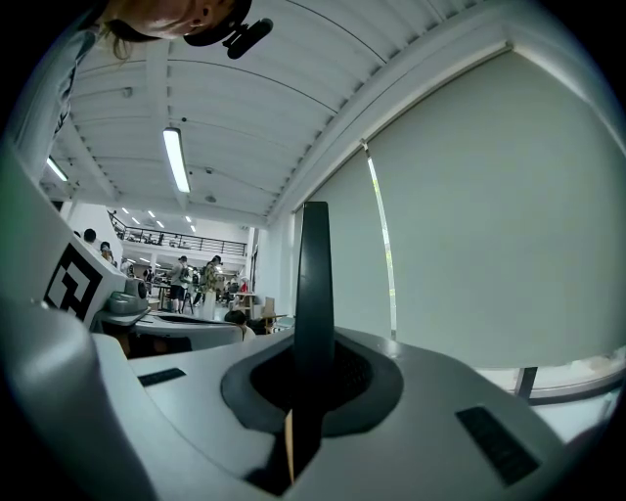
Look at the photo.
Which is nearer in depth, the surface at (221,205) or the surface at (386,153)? That's the surface at (386,153).
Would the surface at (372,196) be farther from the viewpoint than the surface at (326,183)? No
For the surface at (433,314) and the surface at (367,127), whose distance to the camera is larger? The surface at (367,127) is more distant.
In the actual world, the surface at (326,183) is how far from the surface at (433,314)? It comes to 1.96 meters.
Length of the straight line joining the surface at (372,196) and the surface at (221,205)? The distance is about 3.32 meters.
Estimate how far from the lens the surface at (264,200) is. Around 3.00 meters.
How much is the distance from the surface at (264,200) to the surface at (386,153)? It's about 2.58 meters.
